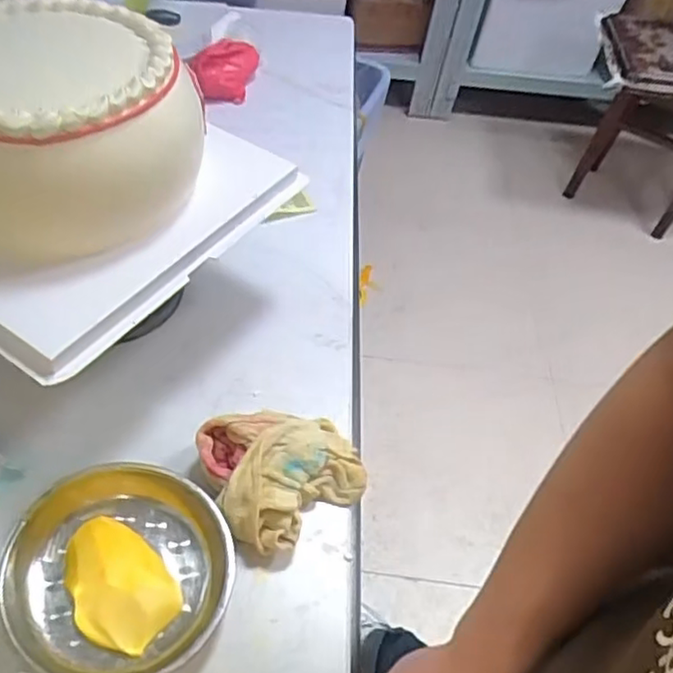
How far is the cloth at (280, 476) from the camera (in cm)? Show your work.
Edge pixels: (222, 416), (289, 551)
Physical size ≈ 14.0 cm
Apparent size = √((289 - 222)² + (551 - 416)²) = 151 px
Focal length ≈ 650 px
Distance = focal length · physical size / apparent size = 650 · 14.0 / 151 = 60.3 cm
